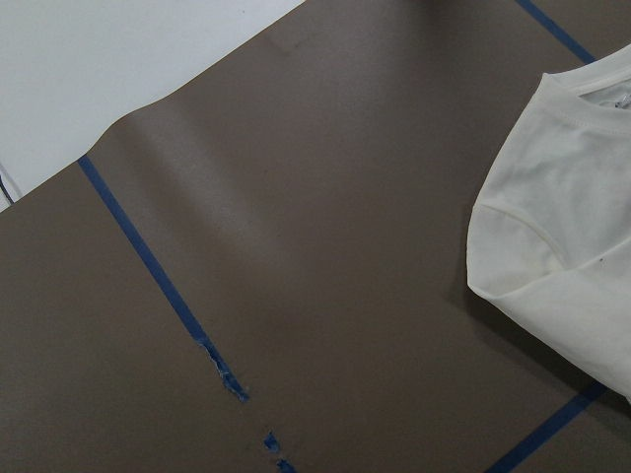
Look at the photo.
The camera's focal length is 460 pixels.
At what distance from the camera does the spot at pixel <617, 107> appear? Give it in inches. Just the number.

14.7

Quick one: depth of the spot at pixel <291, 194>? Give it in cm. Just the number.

38.2

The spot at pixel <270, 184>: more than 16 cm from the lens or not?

yes

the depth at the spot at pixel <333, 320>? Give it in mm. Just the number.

353

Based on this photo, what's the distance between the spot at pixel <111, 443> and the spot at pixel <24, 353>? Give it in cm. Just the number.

10.5

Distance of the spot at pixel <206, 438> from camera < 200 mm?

no

